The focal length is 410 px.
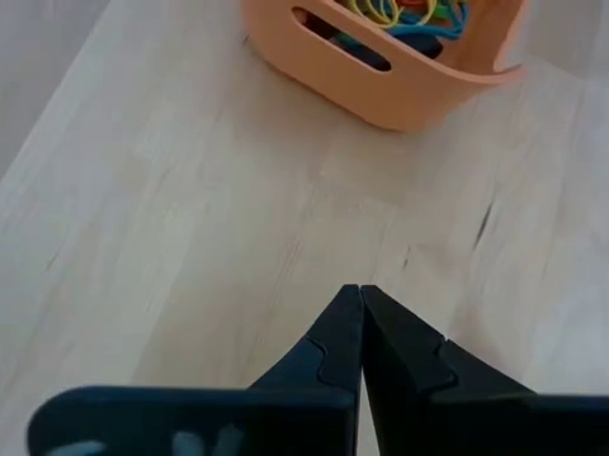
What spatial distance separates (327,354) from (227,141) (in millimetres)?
169

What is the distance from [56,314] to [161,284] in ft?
0.155

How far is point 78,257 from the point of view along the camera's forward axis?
19.2cm

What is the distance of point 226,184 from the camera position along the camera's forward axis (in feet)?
0.693

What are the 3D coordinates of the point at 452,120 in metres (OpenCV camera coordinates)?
(0.087, -0.063, 0.241)

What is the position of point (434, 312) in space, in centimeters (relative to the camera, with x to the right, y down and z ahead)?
(6.8, 4.4, 21.4)

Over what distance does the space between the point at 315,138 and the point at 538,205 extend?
0.137 m

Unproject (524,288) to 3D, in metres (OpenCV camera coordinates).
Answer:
(0.123, 0.034, 0.226)

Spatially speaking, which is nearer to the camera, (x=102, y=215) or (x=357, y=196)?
(x=102, y=215)

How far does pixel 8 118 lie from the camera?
0.200m

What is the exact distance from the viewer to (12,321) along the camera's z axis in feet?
0.597

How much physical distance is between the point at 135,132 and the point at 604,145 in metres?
0.280

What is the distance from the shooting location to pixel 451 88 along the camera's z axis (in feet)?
0.539

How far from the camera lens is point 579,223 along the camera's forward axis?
241 millimetres

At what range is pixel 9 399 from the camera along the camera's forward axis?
176 mm

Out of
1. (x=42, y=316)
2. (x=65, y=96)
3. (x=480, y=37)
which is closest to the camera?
(x=42, y=316)

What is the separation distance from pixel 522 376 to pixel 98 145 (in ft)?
0.819

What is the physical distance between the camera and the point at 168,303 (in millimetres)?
194

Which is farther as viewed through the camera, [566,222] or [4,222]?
[566,222]

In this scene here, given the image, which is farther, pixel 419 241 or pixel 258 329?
pixel 419 241

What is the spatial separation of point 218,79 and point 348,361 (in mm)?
195

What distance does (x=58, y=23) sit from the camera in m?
0.214

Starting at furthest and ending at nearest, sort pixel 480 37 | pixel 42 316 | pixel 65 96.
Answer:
pixel 480 37 > pixel 65 96 > pixel 42 316
